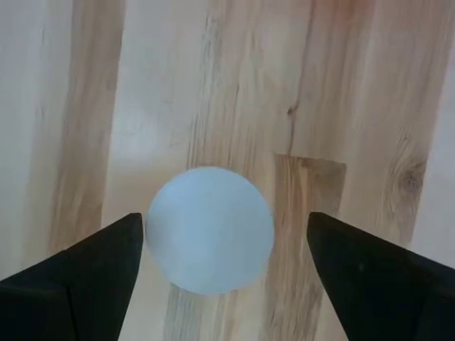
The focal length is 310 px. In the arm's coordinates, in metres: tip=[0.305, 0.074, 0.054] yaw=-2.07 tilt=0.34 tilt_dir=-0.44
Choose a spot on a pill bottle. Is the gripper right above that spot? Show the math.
Pill bottle: pixel (209, 228)
Where the gripper would land: (228, 226)
Offset right in the picture ≈ -0.006 m
Offset up in the picture ≈ 0.000 m
Picture right, in the arm's axes = (cos(yaw), sin(yaw)) = (cos(-2.07), sin(-2.07)) = (-0.479, -0.878)
Picture up, in the arm's axes = (-sin(yaw), cos(yaw)) = (0.878, -0.479)
Move = offset right × picture right + offset up × picture up = -0.006 × (-0.479, -0.878) + 0.000 × (0.878, -0.479) = (0.003, 0.005) m
New position = tip + move = (0.305, 0.074) + (0.003, 0.005) = (0.308, 0.079) m
Length of the move = √(0.003² + 0.005²) = 0.006 m
Lined up (within 0.02 m)? 0.006 < 0.02, so yes
